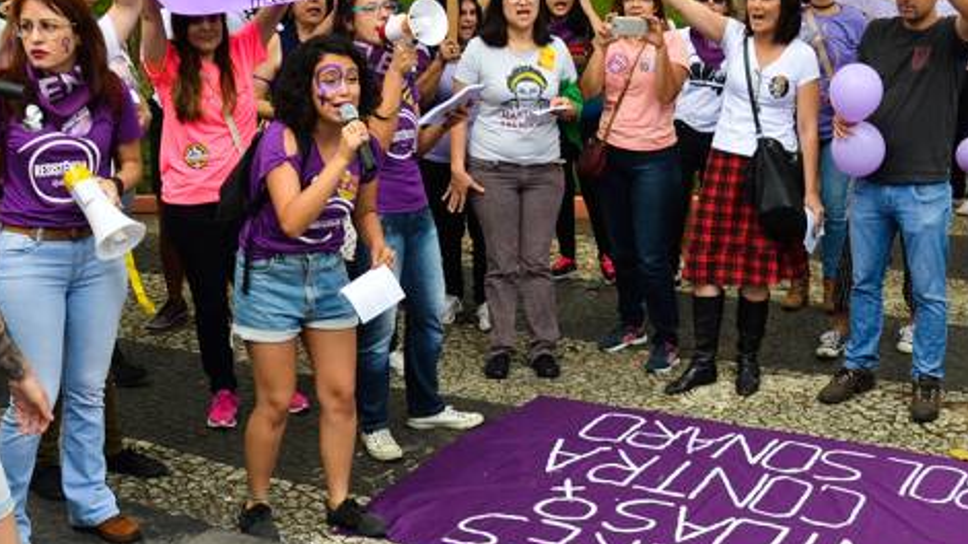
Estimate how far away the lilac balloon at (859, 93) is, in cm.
574.6
